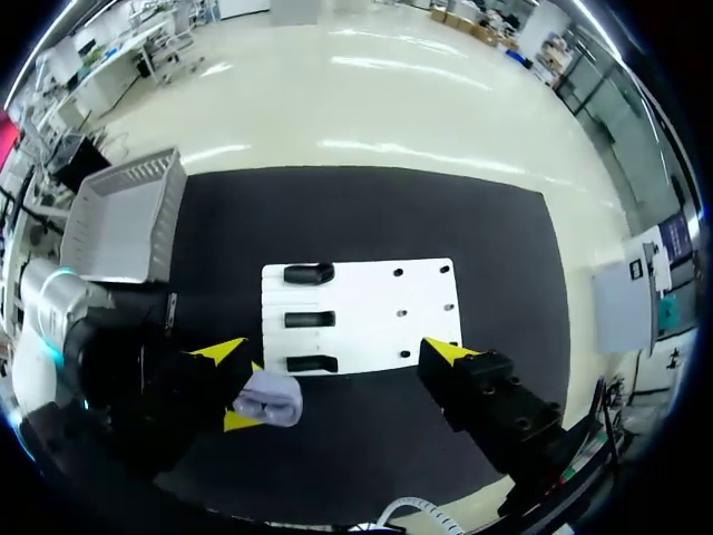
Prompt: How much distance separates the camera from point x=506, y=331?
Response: 33.5 centimeters.

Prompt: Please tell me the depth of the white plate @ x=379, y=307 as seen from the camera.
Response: 32.8 centimeters.

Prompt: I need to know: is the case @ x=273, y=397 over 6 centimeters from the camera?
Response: Yes.

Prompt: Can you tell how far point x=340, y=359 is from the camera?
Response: 30.2 centimeters.

